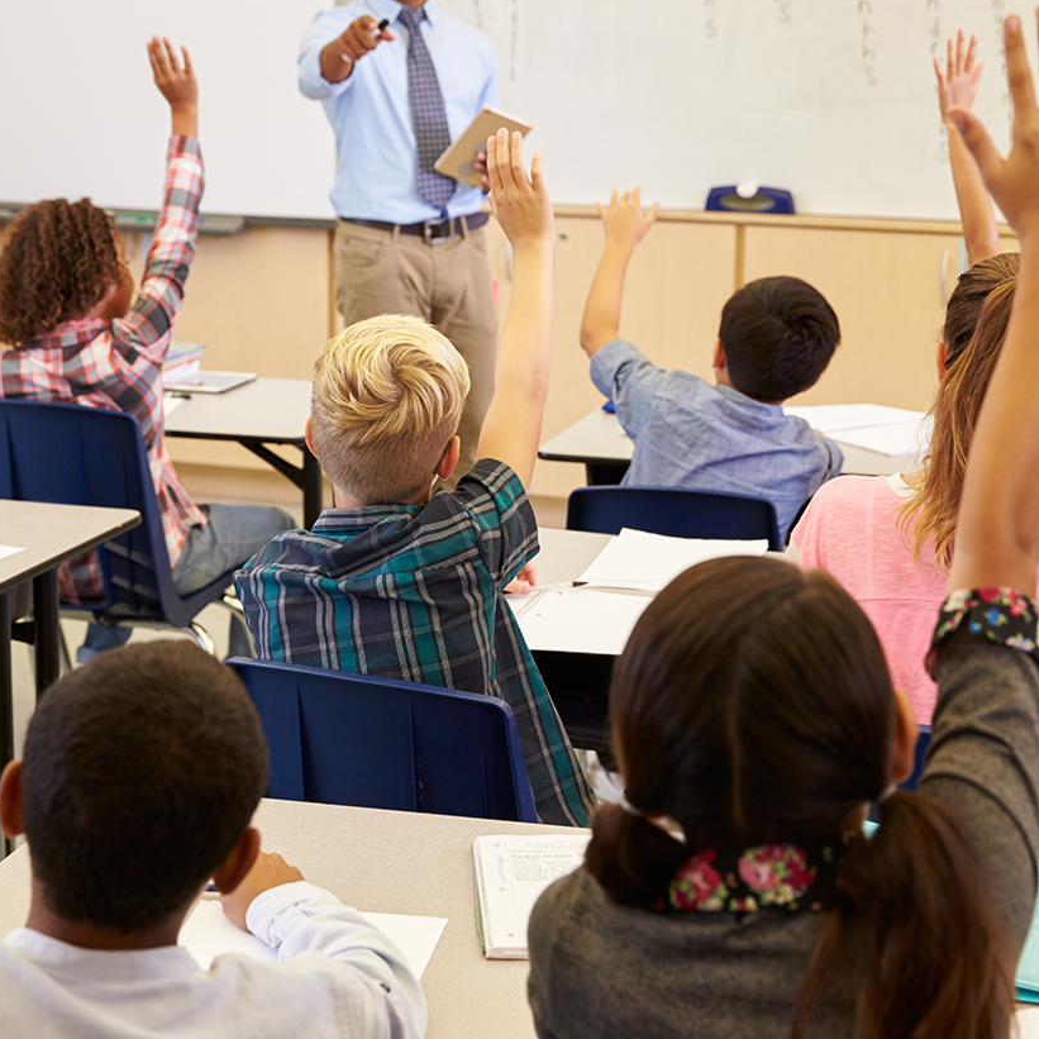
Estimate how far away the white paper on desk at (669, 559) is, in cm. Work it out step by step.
Edge pixels: (577, 582), (767, 543)
True span ~ 27.8 cm
Span in pixels = sqrt((767 - 577)**2 + (582 - 543)**2) = 194 px
Focal length ~ 1680 px
Depth = focal length * true span / span in pixels = 1680 * 27.8 / 194 = 240.7 cm
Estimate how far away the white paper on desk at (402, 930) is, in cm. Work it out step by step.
Edge pixels: (178, 933), (436, 943)
True span ~ 19.9 cm
Span in pixels = sqrt((436 - 178)**2 + (943 - 933)**2) = 258 px
Depth = focal length * true span / span in pixels = 1680 * 19.9 / 258 = 129.6 cm
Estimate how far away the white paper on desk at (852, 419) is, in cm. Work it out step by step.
Edge pixels: (800, 417), (924, 413)
True span ~ 26.5 cm
Span in pixels = sqrt((924 - 800)**2 + (417 - 413)**2) = 124 px
Depth = focal length * true span / span in pixels = 1680 * 26.5 / 124 = 359.0 cm
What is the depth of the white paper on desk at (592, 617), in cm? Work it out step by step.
Edge pixels: (516, 614), (636, 622)
True span ~ 15.4 cm
Span in pixels = sqrt((636 - 516)**2 + (622 - 614)**2) = 120 px
Depth = focal length * true span / span in pixels = 1680 * 15.4 / 120 = 215.6 cm
